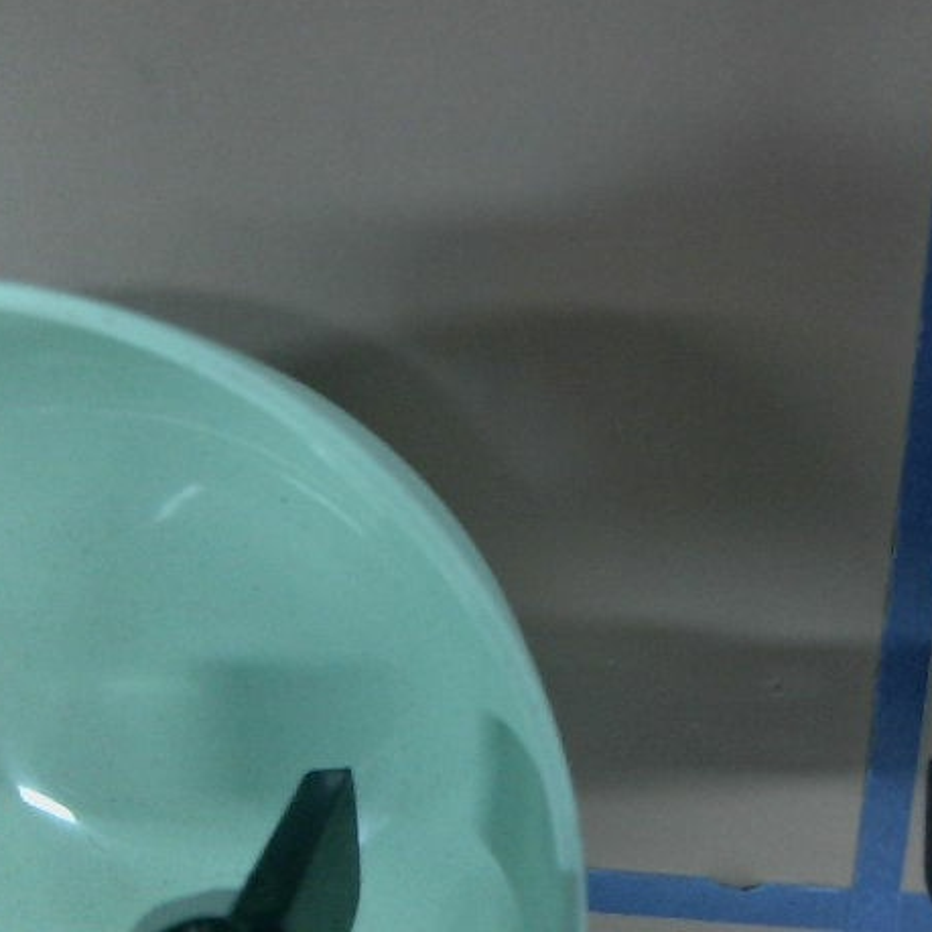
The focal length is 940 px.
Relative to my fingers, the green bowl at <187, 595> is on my left.
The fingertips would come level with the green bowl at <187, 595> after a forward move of 1.3cm.
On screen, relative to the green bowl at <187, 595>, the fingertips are lower.
